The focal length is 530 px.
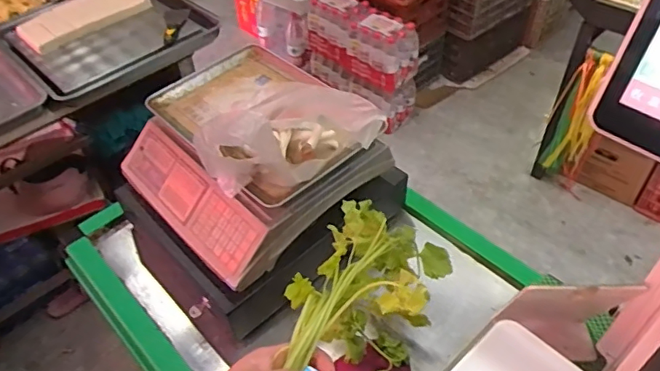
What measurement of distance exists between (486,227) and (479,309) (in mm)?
1349

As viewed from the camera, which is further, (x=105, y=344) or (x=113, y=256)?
(x=105, y=344)

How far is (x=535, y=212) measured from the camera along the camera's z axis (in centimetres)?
203.5

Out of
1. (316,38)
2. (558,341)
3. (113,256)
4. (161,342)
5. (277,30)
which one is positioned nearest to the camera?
(558,341)

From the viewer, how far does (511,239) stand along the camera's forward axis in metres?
2.064

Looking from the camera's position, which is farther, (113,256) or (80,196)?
(80,196)

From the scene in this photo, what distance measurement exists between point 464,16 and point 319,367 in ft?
7.175

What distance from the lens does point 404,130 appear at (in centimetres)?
258.5

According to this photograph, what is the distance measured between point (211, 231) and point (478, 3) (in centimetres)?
197.1

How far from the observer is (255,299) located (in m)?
0.767

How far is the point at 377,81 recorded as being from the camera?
219.7 cm

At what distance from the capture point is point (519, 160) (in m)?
2.370

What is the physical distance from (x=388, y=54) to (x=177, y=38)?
934mm

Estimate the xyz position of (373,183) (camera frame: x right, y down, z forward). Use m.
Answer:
(0.069, -0.003, 0.839)

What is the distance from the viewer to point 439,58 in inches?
96.02

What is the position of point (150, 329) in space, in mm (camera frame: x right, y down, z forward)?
(-279, 224, 817)

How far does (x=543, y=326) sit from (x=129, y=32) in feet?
4.237

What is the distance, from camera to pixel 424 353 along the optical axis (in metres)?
0.808

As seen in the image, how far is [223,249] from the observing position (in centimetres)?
75.2

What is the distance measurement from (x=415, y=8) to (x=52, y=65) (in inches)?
56.93

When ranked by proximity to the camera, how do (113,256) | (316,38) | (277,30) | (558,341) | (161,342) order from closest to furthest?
(558,341)
(161,342)
(113,256)
(316,38)
(277,30)

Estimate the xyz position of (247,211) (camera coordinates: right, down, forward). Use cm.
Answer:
(-11.6, 3.6, 73.6)

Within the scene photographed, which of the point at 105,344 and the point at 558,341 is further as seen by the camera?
the point at 105,344
